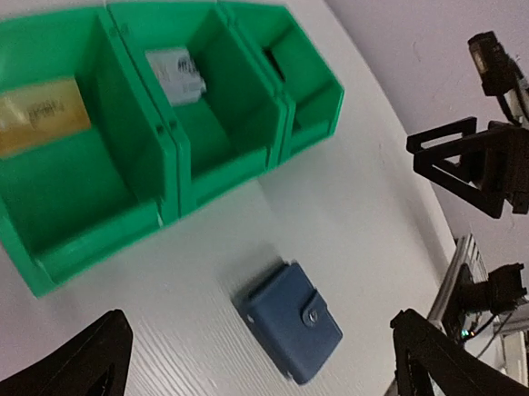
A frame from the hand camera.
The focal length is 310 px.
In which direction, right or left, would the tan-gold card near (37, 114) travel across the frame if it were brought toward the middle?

Right

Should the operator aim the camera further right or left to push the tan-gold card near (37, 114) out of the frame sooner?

Right

